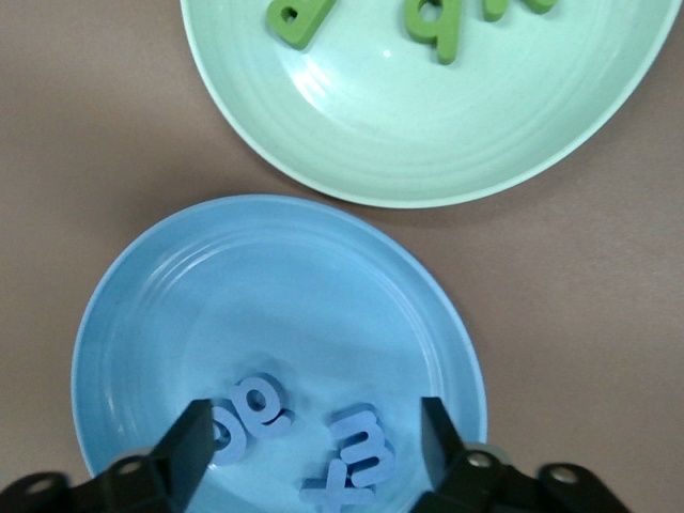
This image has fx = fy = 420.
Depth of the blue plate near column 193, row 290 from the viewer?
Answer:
0.216 meters
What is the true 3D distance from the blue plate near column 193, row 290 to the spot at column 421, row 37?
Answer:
0.166 meters
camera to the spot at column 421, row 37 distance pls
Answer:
0.189 meters
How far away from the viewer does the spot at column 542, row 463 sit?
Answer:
0.201 meters
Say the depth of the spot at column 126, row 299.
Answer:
0.209 meters
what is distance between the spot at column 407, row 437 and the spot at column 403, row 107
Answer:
0.163 meters
